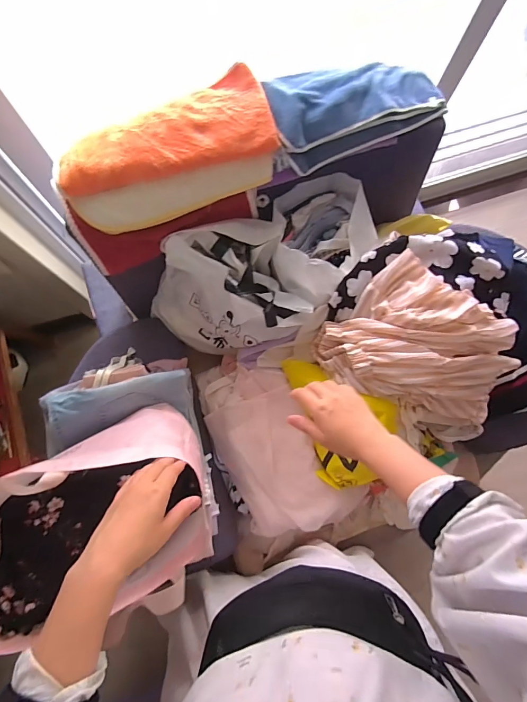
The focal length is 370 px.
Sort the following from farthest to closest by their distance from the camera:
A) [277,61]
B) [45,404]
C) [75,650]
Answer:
[277,61], [45,404], [75,650]

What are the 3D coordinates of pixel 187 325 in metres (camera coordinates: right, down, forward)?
(-0.173, -0.059, 0.838)

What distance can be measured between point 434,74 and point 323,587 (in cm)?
107.9

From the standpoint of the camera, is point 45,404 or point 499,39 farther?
point 499,39

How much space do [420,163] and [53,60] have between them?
0.741 meters

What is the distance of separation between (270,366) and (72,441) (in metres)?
0.398

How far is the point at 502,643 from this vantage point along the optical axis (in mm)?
271

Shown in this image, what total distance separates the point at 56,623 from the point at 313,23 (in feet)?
3.728

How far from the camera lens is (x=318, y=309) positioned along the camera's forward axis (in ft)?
2.380

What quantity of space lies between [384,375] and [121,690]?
0.808 meters

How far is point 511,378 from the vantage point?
74.6 centimetres

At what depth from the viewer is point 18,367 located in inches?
47.47

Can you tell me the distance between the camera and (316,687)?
0.310 metres

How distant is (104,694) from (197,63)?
134.5cm

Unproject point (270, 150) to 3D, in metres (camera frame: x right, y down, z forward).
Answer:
(0.012, -0.352, 0.644)

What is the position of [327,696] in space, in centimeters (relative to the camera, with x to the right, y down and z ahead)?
(5.3, 28.5, 30.2)

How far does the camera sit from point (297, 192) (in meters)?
0.754

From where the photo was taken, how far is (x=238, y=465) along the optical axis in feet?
2.509

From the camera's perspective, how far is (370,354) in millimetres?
672

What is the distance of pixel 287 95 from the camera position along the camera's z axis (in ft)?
2.094

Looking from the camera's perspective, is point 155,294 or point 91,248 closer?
point 91,248

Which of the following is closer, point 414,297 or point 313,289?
point 414,297

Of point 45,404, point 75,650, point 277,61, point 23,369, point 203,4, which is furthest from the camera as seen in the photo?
point 23,369
